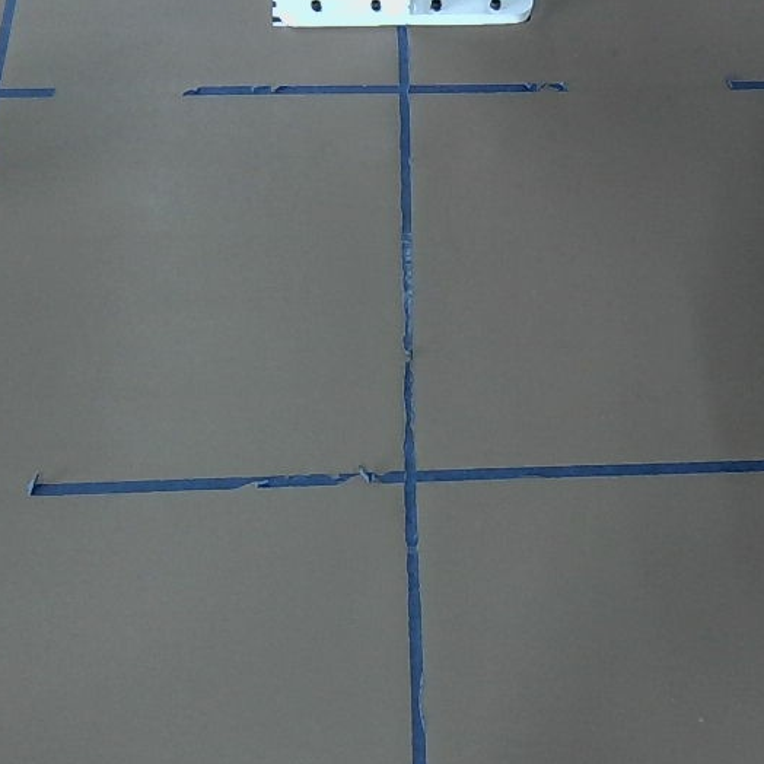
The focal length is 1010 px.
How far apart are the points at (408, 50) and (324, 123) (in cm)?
12.1
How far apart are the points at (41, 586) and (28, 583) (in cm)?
1.1
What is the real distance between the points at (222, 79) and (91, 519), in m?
0.45
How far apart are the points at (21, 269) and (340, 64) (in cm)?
35.8
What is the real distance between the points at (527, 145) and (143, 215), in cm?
36.5
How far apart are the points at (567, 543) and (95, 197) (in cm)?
53.1
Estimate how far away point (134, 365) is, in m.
0.87
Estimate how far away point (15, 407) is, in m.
0.85
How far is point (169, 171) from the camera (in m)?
0.95
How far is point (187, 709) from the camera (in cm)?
75.4
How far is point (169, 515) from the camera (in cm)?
81.2
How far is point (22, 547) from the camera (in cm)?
80.0
